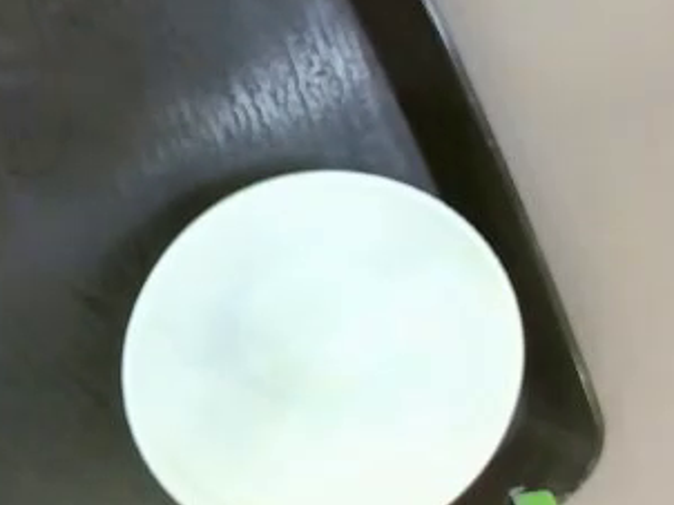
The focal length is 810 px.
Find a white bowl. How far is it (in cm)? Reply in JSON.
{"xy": [324, 349], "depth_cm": 21.6}
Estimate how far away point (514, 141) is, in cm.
26.2
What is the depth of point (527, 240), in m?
0.240
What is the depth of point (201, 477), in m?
0.218
